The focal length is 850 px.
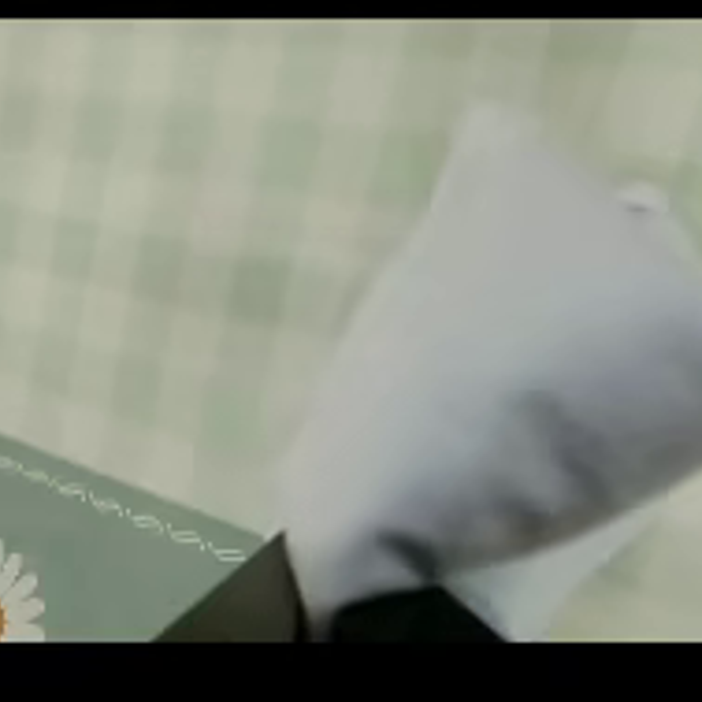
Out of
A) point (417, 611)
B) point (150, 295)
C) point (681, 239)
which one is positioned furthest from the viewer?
point (150, 295)

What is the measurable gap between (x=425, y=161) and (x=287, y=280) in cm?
10.8

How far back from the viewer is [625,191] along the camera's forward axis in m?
0.426

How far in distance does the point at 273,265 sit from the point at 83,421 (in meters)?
0.186

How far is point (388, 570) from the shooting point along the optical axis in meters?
0.157

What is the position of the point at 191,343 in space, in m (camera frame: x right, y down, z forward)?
(-0.104, -0.005, 0.549)

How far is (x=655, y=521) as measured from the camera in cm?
41.8

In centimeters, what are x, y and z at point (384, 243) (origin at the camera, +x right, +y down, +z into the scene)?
(1.9, -6.1, 48.7)

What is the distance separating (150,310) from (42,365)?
0.112 metres

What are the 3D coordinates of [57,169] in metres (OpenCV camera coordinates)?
(-0.212, -0.132, 0.612)

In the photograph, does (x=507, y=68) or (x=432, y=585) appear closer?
(x=432, y=585)

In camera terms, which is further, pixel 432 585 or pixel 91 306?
pixel 91 306

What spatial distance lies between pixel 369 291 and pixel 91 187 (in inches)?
9.24

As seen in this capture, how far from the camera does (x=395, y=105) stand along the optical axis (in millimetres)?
482

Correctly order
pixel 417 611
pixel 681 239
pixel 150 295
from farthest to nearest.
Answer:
1. pixel 150 295
2. pixel 681 239
3. pixel 417 611

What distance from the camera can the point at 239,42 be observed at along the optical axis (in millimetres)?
532

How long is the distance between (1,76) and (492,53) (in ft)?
1.276

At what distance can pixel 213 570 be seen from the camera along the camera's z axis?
21.10 inches

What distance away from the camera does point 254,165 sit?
0.528 meters

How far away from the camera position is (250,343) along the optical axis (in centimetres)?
52.6

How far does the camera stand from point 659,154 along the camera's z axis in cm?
41.8

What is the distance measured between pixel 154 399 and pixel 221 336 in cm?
6.8

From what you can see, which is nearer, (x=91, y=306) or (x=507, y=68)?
(x=507, y=68)
